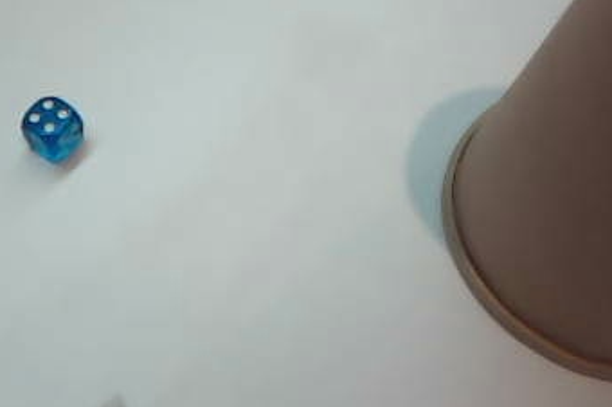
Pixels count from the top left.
What's the camera's distance to the blue die at (53, 125)?
Options: 5.1 cm | 10.1 cm | 20.0 cm | 2.6 cm
20.0 cm
how wide would u say the blue die at (53, 125) is
Measure in centimeters.
1.6 cm
